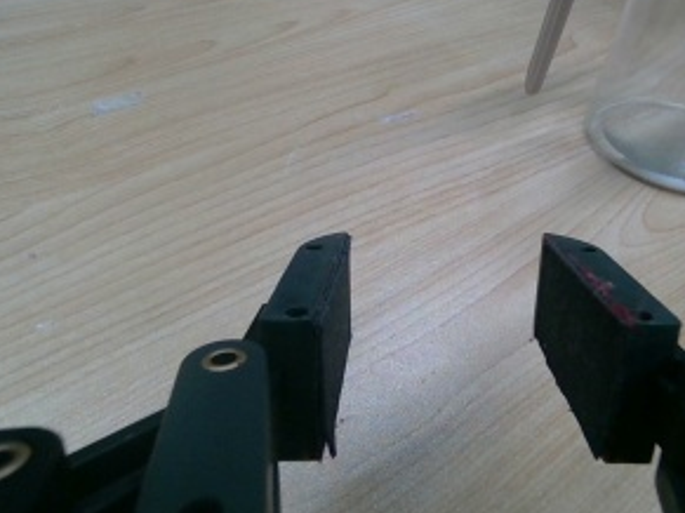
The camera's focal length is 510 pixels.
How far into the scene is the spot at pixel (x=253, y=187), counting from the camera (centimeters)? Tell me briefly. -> In this image, the depth of the spot at pixel (x=253, y=187) is roughly 19.8 centimeters.
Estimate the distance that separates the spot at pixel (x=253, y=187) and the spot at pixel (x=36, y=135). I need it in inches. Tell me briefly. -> Going straight from the spot at pixel (x=253, y=187) to the spot at pixel (x=36, y=135) covers 3.9 inches.
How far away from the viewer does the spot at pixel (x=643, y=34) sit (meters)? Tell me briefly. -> Relative to the camera, the spot at pixel (x=643, y=34) sits at a depth of 0.172 meters.
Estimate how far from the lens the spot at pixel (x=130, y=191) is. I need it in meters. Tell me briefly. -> The camera sees the spot at pixel (x=130, y=191) at a depth of 0.197 meters.
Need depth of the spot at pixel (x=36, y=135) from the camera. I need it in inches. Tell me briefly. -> From the lens, the spot at pixel (x=36, y=135) is about 8.8 inches away.
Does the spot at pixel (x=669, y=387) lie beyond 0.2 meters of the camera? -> No
